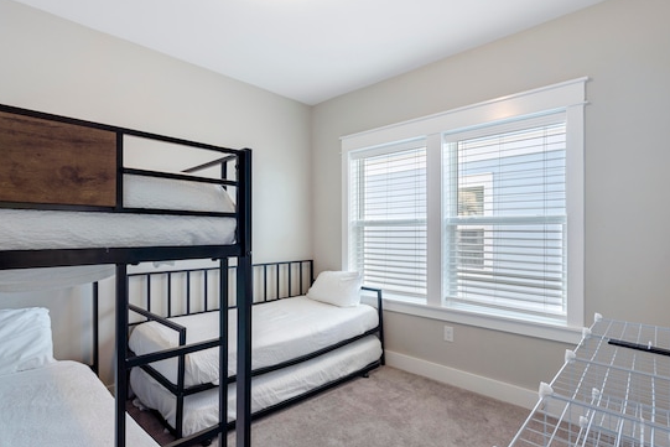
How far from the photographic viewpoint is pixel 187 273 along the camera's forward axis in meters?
2.85

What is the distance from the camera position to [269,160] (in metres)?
3.50

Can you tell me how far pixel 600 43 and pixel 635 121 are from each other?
551mm

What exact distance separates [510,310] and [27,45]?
3.71 metres

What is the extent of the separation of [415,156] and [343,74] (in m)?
1.00

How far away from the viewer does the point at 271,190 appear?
3.52 metres

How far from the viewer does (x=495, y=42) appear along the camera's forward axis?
260cm

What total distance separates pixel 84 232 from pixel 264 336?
1.63 meters

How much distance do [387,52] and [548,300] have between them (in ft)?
7.20

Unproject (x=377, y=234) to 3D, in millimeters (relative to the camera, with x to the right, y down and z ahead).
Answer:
(414, 108, 3431)

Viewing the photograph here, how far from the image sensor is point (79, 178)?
0.90m

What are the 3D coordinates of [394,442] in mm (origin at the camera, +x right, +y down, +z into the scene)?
(347, 1286, 2055)

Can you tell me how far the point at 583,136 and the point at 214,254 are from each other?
2366 mm

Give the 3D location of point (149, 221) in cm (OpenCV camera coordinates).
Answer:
(-57, -1, 105)

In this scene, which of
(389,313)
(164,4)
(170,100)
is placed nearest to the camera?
(164,4)

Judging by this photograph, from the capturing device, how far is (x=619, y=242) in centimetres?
213

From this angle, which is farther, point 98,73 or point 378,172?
point 378,172

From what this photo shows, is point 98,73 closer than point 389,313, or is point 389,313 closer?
point 98,73

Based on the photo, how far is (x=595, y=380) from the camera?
2125 mm

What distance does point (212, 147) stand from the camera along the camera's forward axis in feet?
4.11

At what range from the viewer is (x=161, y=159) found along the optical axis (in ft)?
8.79

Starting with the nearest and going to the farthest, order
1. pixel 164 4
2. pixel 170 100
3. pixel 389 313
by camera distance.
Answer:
pixel 164 4
pixel 170 100
pixel 389 313

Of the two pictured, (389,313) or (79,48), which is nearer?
(79,48)
